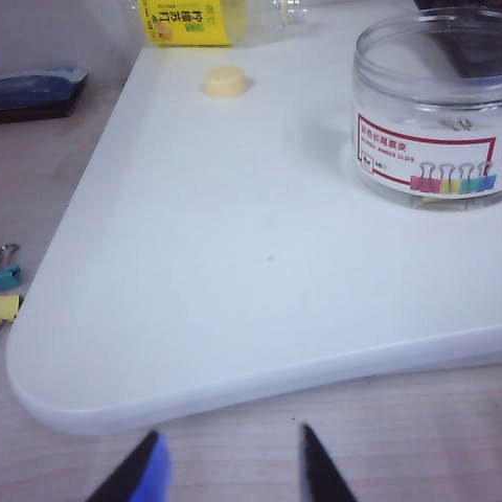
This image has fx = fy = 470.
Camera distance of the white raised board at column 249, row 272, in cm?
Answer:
22.8 centimeters or so.
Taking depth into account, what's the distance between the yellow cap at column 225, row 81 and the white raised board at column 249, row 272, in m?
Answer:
Straight line: 0.205 meters.
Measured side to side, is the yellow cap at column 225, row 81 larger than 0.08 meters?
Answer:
no
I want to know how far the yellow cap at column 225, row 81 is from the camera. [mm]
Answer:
Roughly 371 millimeters.
